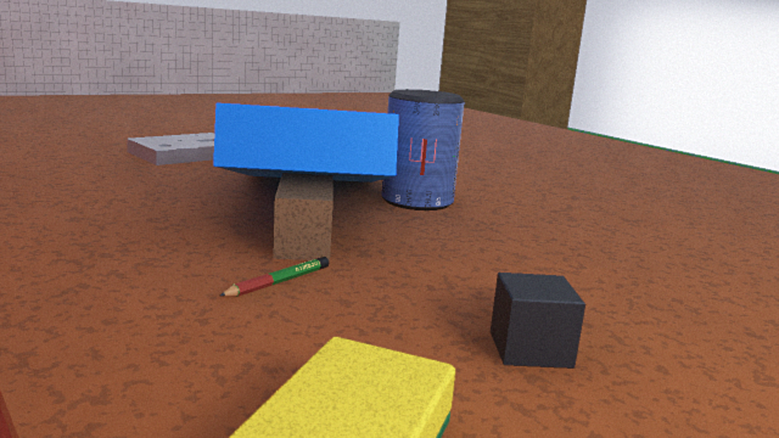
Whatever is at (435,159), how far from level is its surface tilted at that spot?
90°.
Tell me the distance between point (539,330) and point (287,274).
17.9 cm.
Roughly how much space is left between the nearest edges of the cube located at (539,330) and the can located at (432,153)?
25.8 cm.
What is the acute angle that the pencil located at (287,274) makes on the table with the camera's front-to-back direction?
38°.
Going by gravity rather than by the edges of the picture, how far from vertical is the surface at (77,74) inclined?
0°.
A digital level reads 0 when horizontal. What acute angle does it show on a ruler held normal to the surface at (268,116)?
15°.
